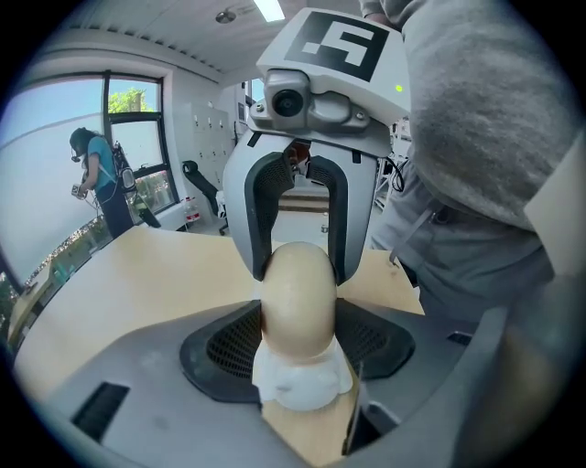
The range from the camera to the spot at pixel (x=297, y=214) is 2.237 meters.
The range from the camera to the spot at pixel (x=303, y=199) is 2.598 meters.
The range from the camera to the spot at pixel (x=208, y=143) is 1.621 meters.
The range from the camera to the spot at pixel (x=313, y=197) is 2.632 meters.
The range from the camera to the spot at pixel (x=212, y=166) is 1.814 meters.
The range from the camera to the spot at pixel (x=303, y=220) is 2.087 meters.
